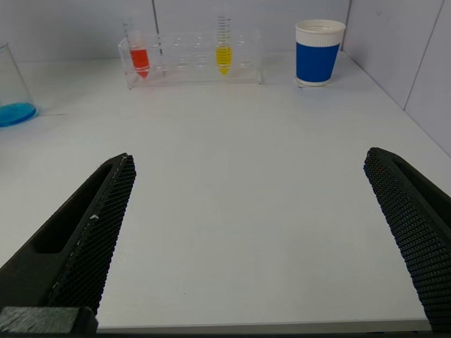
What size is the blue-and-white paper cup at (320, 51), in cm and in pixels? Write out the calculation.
Actual size ≈ 10.7 cm
Edges: (320, 19), (320, 85)
Size in the image = 85 − 19 = 66 px
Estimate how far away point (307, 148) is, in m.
0.375
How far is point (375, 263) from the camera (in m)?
0.244
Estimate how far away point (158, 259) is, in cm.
25.5
